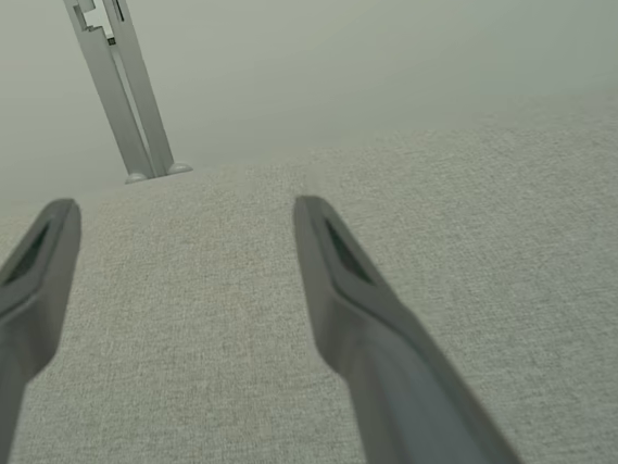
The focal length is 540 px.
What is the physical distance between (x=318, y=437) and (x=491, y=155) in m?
0.255

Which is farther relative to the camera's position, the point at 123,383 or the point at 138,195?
the point at 138,195

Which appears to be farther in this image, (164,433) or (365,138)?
(365,138)

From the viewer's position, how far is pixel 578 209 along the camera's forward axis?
0.350 metres

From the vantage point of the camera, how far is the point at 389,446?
0.244ft

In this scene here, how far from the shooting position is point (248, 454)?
9.41 inches

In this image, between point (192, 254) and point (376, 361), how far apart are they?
0.286 metres

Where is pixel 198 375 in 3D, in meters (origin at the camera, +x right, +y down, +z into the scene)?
(-0.055, 0.072, 0.272)

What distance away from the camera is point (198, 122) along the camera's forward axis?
0.748 m

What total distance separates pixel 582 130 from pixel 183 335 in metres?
0.320

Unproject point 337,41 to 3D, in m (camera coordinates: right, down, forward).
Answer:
(0.038, -0.248, 0.712)

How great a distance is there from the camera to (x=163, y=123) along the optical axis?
2.433 ft

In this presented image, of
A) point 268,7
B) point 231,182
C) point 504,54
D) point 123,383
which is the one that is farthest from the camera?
point 504,54

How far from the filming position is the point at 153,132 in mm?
748

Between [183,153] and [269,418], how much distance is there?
1.902ft

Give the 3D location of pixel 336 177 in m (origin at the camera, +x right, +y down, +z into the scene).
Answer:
(0.020, -0.041, 0.420)

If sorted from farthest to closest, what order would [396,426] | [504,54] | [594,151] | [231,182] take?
[504,54] → [231,182] → [594,151] → [396,426]

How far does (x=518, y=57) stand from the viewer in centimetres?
75.9

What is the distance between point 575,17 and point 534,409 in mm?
644

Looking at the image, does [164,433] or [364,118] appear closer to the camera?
[164,433]

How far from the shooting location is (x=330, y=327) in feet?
0.301

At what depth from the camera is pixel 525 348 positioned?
272 mm

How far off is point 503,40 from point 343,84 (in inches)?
7.98
